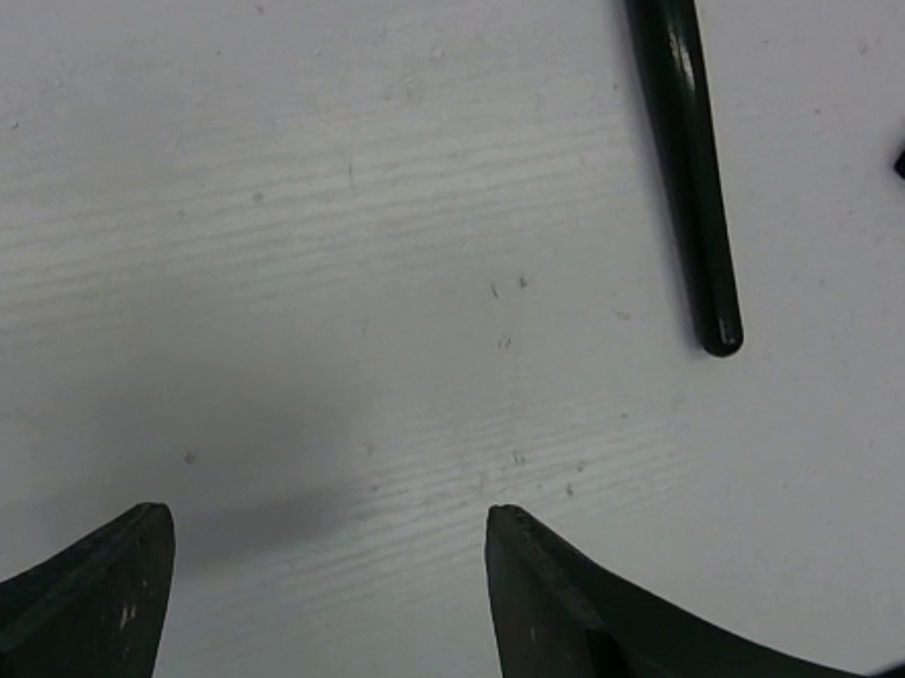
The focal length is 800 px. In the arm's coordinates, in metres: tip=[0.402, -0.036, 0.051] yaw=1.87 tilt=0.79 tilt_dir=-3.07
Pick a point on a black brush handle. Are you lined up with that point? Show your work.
Black brush handle: pixel (675, 88)
Going straight down, the gripper lands at: (289, 477)
Offset right in the picture ≈ 0.096 m
Offset up in the picture ≈ 0.095 m
Picture right, in the arm's axes = (cos(yaw), sin(yaw)) = (cos(1.87), sin(1.87)) = (-0.295, 0.956)
Picture up, in the arm's axes = (-sin(yaw), cos(yaw)) = (-0.956, -0.295)
Move = offset right × picture right + offset up × picture up = 0.096 × (-0.295, 0.956) + 0.095 × (-0.956, -0.295) = (-0.119, 0.064) m
Goal = tip + move = (0.402, -0.036) + (-0.119, 0.064) = (0.283, 0.028) m
Distance to move = √((-0.119)² + 0.064²) = 0.135 m
Lined up (within 0.02 m)? 0.135 ≥ 0.02, so no
